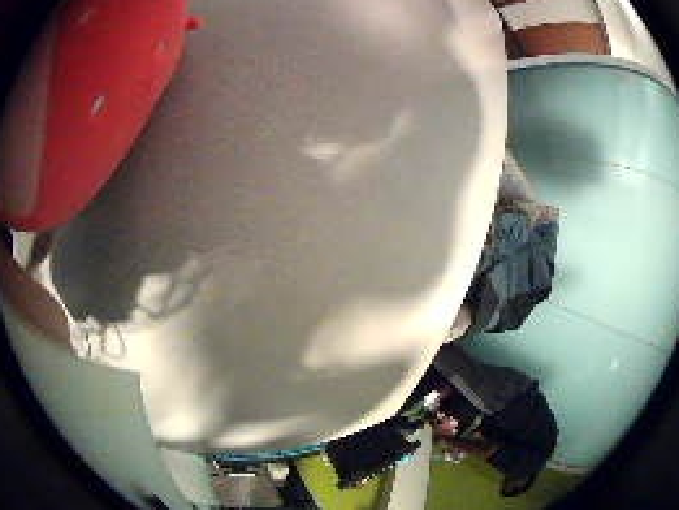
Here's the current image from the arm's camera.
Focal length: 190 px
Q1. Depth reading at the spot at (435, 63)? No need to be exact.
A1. 10 centimetres

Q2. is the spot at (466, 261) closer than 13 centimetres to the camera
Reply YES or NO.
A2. NO

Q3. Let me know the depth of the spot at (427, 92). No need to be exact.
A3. 11 centimetres

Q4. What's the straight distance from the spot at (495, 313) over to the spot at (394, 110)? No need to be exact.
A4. 110 centimetres

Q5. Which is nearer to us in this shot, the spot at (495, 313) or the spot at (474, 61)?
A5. the spot at (474, 61)

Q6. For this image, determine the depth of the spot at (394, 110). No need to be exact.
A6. 10 centimetres

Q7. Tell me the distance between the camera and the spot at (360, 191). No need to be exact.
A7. 11 centimetres

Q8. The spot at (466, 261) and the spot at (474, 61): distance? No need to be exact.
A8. 24 centimetres

